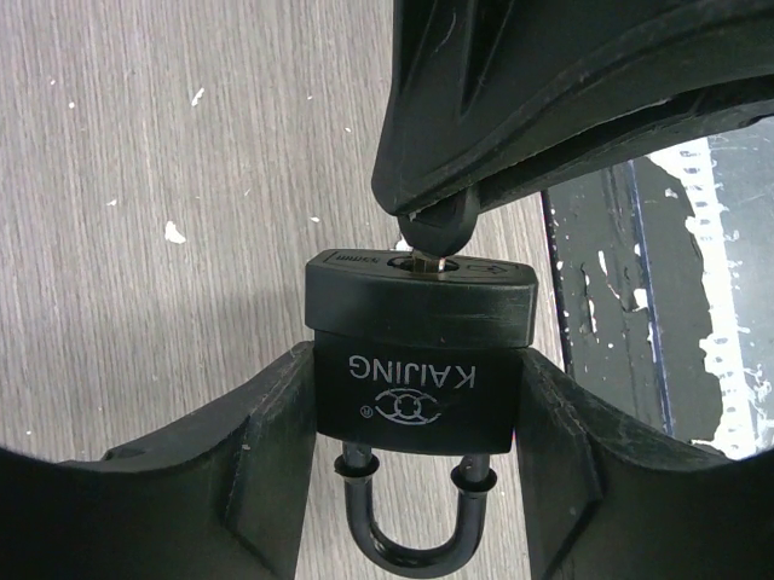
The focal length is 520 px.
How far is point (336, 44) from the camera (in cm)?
26.5
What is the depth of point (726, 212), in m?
0.339
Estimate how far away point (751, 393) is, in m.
0.331
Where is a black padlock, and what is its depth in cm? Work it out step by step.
Position in the image: (423, 335)
Edges: (315, 345), (518, 361)
Size in the image = √((518 − 315)² + (361 − 345)²) = 204 px
Actual size ≈ 5.0 cm
Distance = focal length × actual size / size in the image = 520 × 5.0 / 204 = 12.7 cm
